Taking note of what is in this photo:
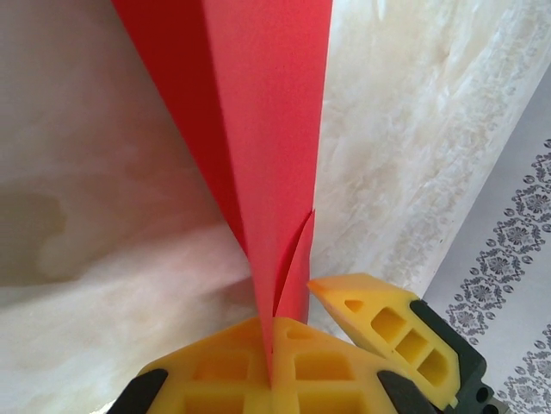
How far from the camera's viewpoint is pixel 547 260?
53.9 cm

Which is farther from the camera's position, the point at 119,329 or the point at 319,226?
the point at 319,226

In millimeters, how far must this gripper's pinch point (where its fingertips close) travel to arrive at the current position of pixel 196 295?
43

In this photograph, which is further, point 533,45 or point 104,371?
point 533,45

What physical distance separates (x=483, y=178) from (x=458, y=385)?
1.475 feet

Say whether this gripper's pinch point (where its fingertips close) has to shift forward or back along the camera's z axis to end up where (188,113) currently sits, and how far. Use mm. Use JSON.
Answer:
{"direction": "back", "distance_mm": 17}

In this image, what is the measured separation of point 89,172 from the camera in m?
0.077

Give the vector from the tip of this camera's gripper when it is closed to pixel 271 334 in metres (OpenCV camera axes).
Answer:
(0.000, -0.006, -0.016)

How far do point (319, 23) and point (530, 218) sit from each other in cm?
60.8

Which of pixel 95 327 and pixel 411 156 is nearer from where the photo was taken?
pixel 95 327

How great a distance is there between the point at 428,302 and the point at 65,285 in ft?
2.306

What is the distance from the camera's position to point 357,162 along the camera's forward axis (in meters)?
0.169

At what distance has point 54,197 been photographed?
74mm

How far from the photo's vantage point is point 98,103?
72mm

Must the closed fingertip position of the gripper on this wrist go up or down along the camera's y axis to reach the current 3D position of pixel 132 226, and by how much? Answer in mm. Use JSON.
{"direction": "up", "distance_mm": 30}

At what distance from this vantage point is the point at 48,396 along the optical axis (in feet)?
0.327

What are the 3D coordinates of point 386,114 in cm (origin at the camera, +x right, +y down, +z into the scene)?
(5.8, -4.7, 16.7)

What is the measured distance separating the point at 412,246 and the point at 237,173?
0.307 metres

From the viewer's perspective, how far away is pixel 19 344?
0.085 metres

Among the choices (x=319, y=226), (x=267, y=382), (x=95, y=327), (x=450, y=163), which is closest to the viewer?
(x=267, y=382)

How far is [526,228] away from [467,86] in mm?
434

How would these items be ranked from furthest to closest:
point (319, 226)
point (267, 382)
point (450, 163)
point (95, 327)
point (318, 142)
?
1. point (450, 163)
2. point (319, 226)
3. point (318, 142)
4. point (95, 327)
5. point (267, 382)

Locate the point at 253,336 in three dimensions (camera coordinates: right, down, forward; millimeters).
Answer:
(-4, 29, 78)

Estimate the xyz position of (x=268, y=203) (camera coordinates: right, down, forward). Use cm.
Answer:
(-0.1, -0.2, 10.3)

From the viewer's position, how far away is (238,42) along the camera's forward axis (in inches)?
2.84

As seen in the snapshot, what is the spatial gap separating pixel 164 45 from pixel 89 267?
0.059m

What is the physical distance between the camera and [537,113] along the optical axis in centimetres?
51.0
